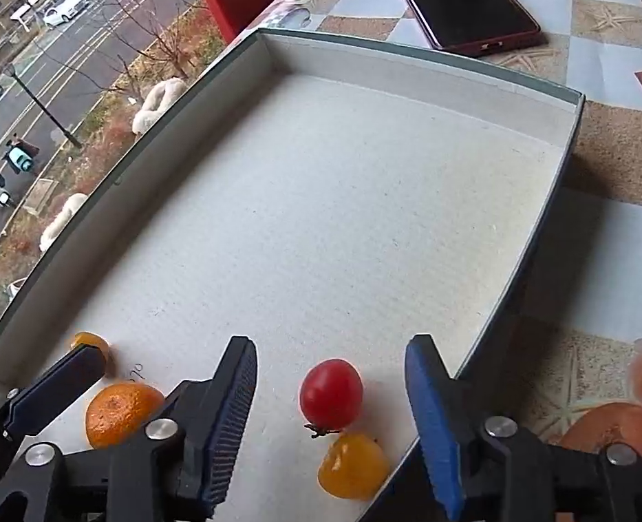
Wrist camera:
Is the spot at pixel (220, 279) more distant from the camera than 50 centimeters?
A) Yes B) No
B)
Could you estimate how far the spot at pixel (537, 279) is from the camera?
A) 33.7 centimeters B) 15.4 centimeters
B)
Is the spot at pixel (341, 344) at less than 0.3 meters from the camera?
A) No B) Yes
B)
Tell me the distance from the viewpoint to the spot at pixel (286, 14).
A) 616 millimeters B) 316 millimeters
B)
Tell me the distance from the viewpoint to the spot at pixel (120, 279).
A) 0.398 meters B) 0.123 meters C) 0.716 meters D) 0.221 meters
D)
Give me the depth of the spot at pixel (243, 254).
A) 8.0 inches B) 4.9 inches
A)
